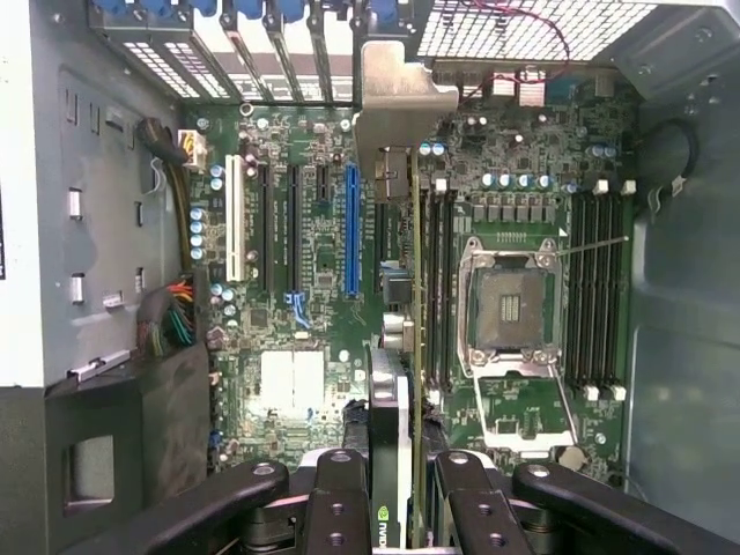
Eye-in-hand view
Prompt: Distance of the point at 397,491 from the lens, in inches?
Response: 5.1

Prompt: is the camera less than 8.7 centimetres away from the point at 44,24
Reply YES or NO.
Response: NO.

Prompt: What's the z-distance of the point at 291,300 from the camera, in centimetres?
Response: 32.0

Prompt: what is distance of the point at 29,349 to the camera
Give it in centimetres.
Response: 18.2

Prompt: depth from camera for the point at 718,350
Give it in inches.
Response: 10.1

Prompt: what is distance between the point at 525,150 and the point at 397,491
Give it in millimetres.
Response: 272

